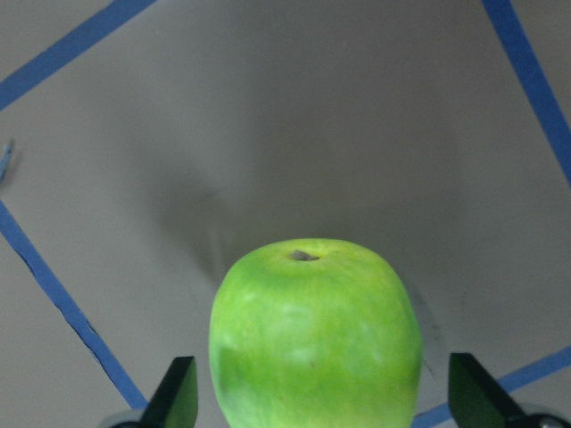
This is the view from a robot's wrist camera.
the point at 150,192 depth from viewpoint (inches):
7
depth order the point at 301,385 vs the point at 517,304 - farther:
point at 517,304
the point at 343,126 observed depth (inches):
7
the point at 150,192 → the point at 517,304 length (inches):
7
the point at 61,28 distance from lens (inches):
7
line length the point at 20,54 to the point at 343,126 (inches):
5
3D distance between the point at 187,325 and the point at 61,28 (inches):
5
